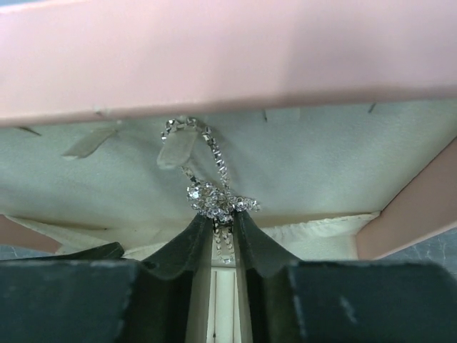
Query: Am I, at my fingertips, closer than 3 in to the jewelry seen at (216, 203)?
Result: yes
